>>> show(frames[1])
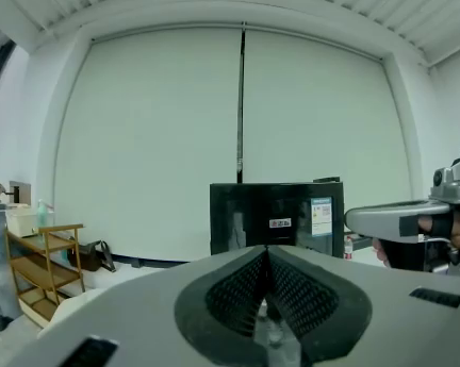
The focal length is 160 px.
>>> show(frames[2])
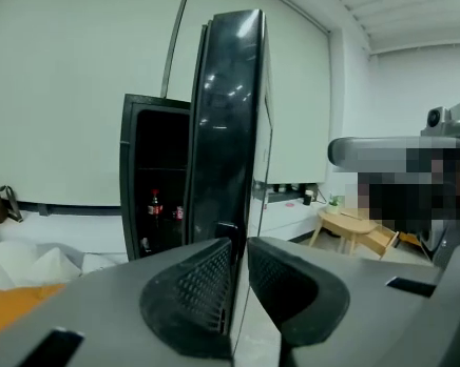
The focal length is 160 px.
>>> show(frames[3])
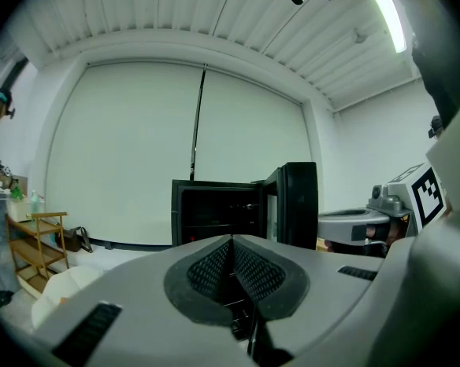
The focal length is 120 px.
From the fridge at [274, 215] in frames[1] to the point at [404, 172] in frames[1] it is 1812 mm.
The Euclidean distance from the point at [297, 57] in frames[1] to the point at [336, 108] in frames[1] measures 644 mm.
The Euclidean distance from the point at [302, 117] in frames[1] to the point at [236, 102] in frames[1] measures 550 mm.
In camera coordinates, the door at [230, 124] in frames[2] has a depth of 101 mm.
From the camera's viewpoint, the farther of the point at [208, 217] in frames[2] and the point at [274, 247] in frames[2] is the point at [208, 217] in frames[2].
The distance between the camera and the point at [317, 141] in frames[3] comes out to 1614 mm.
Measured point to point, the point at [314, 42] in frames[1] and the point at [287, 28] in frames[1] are 341 mm apart.
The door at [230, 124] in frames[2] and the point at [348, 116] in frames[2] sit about 2136 mm from each other.
